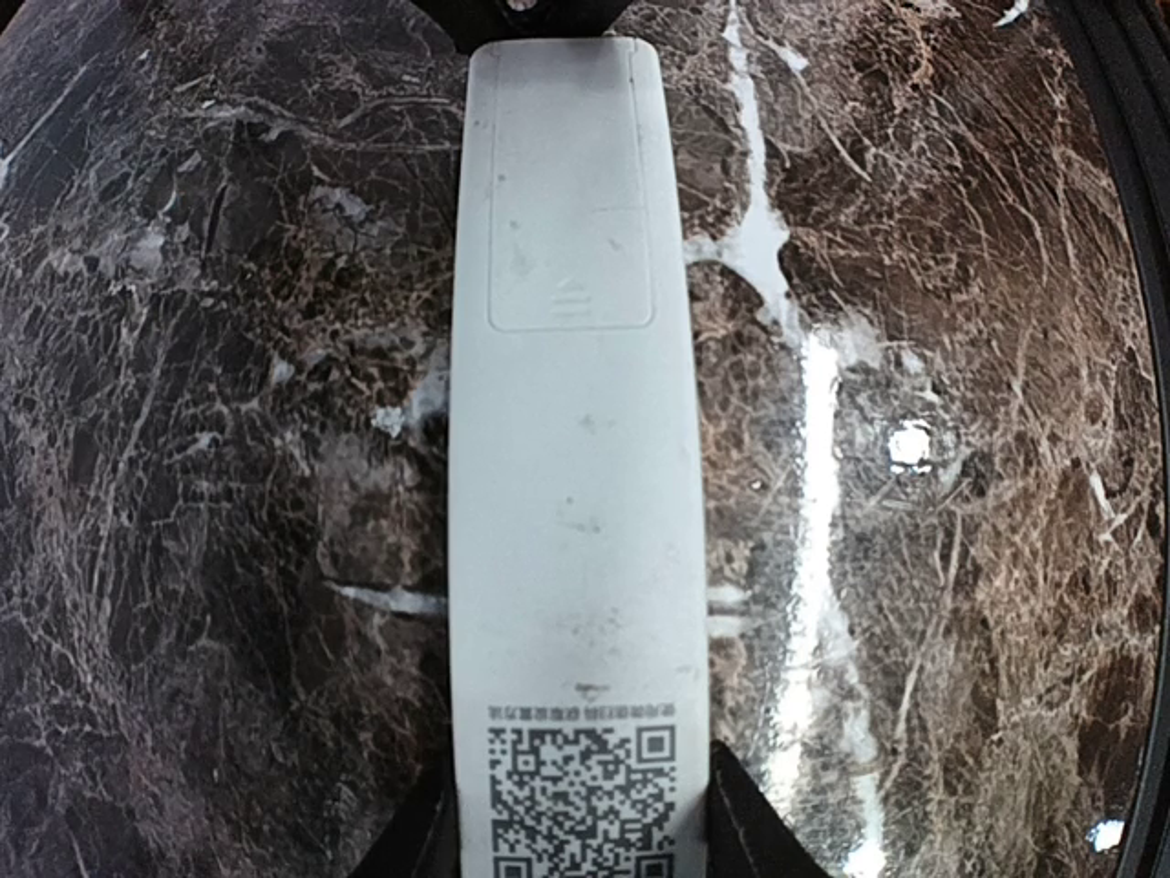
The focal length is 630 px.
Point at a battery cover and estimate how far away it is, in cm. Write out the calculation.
Pixel: (571, 200)
Opposite edges: (448, 461), (699, 456)
Span in pixels = √((699 − 448)² + (461 − 456)²) = 251 px
Physical span ≈ 3.4 cm
Distance from the camera = focal length × physical span ÷ span in pixels = 630 × 3.4 ÷ 251 = 8.5 cm
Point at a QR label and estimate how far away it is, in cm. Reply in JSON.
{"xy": [582, 791], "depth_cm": 7.5}
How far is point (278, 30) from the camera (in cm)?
13.0
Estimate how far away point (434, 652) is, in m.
0.100
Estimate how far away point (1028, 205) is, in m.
0.117
